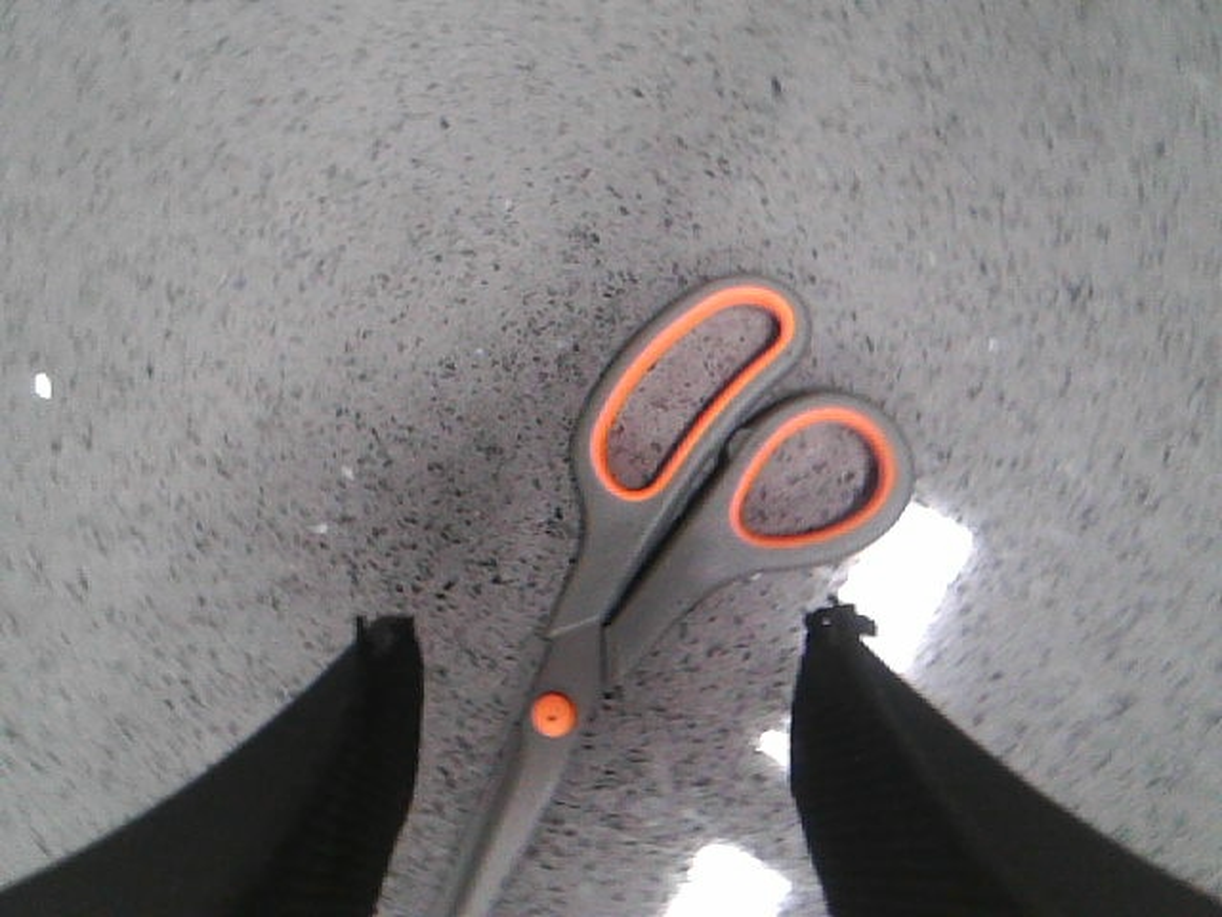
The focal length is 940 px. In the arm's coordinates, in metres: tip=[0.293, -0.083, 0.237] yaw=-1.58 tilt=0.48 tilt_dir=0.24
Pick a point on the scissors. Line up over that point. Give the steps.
Scissors: at (669, 539)
Spot straight below the gripper: (655, 604)
Offset right in the image ≈ 0.003 m
Offset up in the image ≈ 0.016 m
Image right, in the arm's axes = (cos(yaw), sin(yaw)) = (cos(-1.58), sin(-1.58)) = (-0.009, -1.000)
Image up, in the arm's axes = (-sin(yaw), cos(yaw)) = (1.000, -0.009)
Move = offset right × image right + offset up × image up = 0.003 × (-0.009, -1.000) + 0.016 × (1.000, -0.009) = (0.016, -0.003) m
Goal = tip + move = (0.293, -0.083) + (0.016, -0.003) = (0.309, -0.086) m
Distance to move = √(0.016² + (-0.003)²) = 0.016 m
Lined up already (within 0.02 m)? 0.016 < 0.02, so yes
